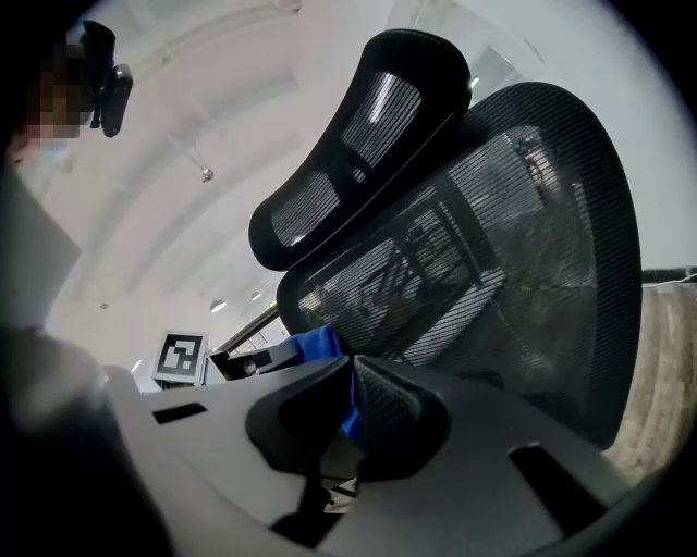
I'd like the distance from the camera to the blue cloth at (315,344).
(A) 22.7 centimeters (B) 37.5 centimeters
(A)
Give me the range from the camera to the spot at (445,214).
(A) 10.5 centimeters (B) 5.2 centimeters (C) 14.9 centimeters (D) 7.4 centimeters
(C)
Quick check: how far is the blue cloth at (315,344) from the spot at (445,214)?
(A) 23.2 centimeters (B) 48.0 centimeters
(A)
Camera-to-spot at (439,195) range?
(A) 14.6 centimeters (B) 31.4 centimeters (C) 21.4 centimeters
(A)
